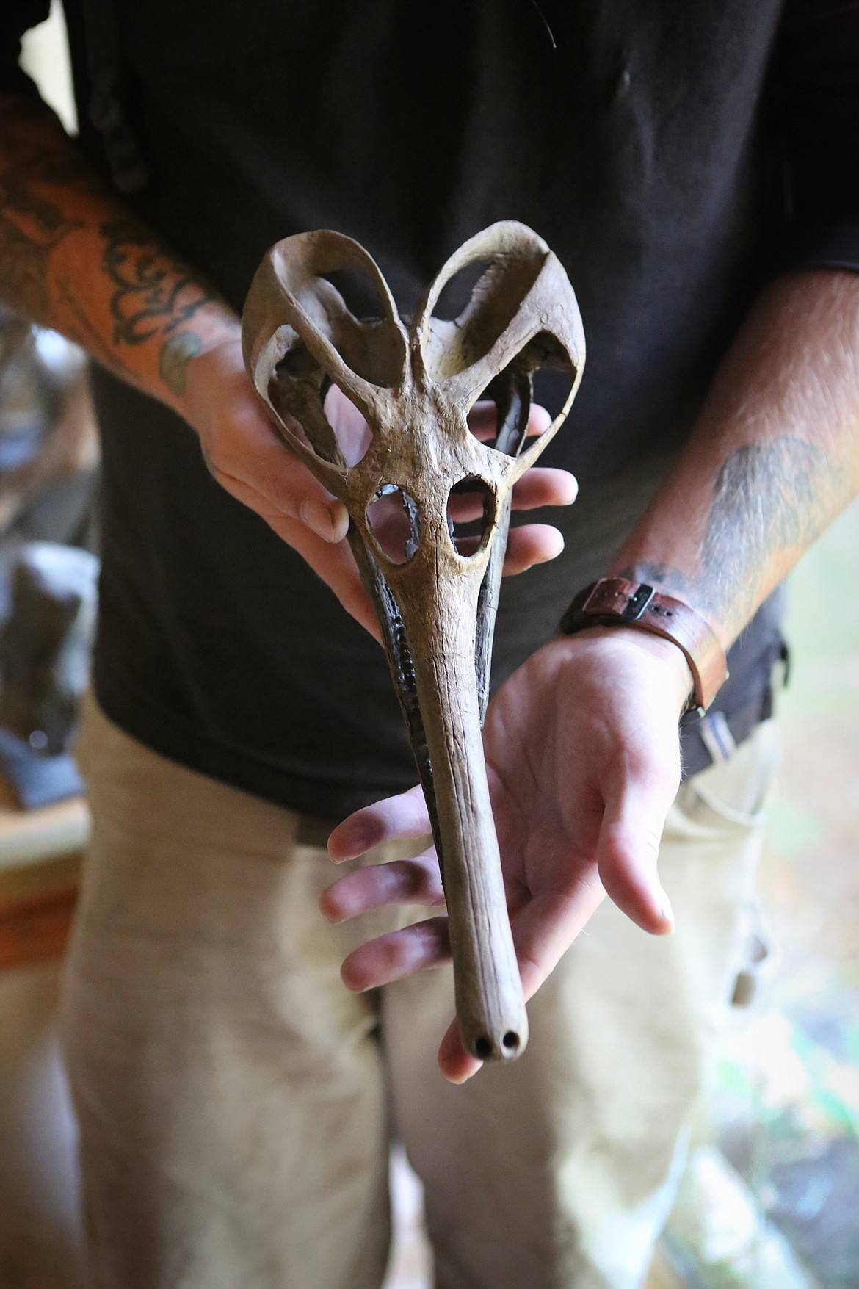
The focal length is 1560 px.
viewer distance to the leather watch strap:
61.6 centimetres
camera range to the fossil skull:
57.6 centimetres
the spot at pixel (198,1061) distance from viewpoint:
77.4 centimetres
the spot at pixel (523,106) z-depth:
66.2 centimetres
the spot at pixel (168,500) z-depth:
73.8 centimetres
depth to the spot at pixel (155,968):
77.9 centimetres
